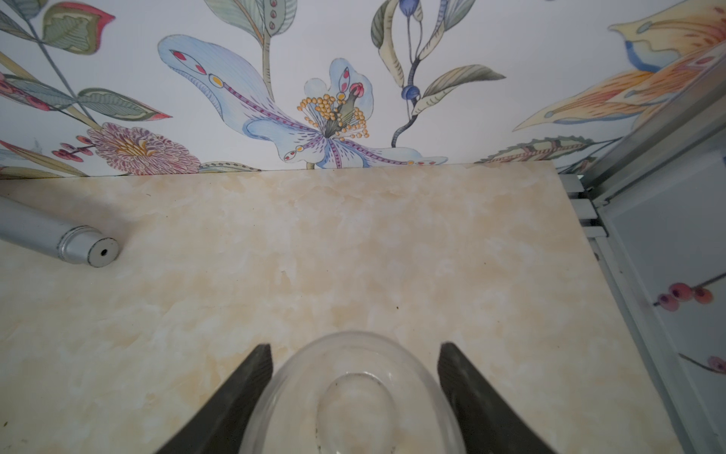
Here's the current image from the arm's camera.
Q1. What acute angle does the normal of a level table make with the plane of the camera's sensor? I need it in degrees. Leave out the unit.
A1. 65

